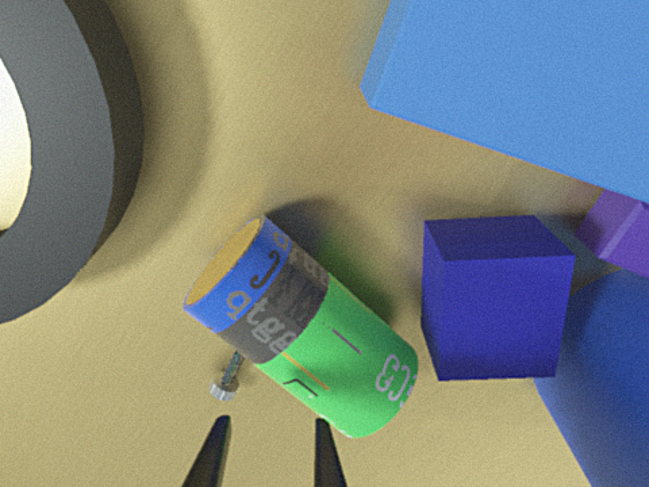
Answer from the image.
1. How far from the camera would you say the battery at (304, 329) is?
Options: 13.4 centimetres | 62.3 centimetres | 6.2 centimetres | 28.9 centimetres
13.4 centimetres
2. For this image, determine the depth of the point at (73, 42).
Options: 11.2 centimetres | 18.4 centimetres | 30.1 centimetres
11.2 centimetres
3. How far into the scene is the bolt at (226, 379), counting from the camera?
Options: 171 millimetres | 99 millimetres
171 millimetres
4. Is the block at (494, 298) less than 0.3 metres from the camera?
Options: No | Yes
Yes
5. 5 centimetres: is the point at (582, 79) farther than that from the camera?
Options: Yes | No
Yes
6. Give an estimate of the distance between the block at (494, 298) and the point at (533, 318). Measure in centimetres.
1.2 centimetres
